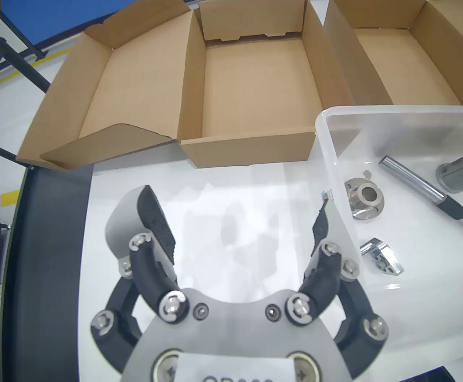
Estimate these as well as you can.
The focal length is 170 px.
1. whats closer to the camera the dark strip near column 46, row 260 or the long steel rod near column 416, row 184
The long steel rod
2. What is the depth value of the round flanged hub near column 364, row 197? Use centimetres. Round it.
Approx. 21 cm
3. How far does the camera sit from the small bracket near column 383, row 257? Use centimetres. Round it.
Approx. 18 cm
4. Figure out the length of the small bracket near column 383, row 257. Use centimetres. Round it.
Approx. 5 cm
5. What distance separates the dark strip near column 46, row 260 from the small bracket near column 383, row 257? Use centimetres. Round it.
Approx. 47 cm
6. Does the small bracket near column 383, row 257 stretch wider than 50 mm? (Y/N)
N
